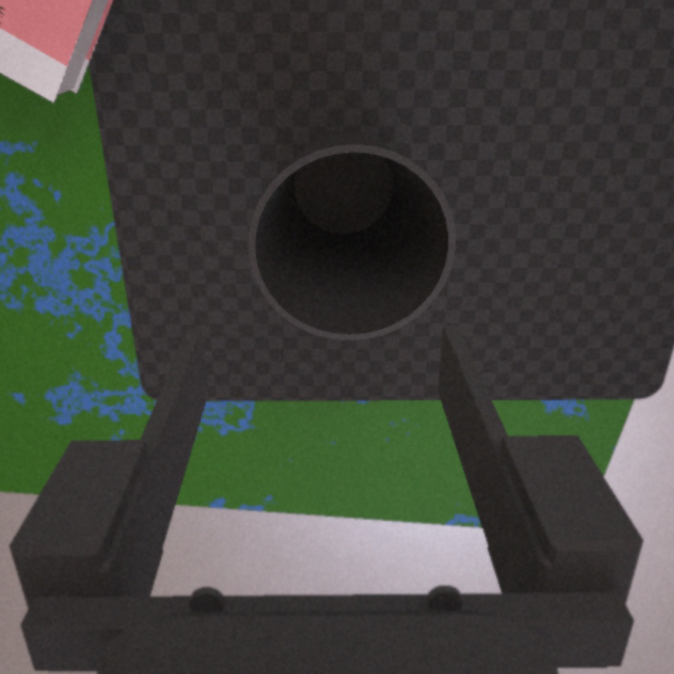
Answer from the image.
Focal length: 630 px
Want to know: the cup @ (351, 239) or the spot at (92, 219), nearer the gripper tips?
the cup @ (351, 239)
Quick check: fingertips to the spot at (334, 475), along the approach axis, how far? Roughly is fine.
roughly 22 cm
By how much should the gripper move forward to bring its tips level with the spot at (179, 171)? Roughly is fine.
roughly 21 cm
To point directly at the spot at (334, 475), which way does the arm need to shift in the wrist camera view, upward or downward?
down
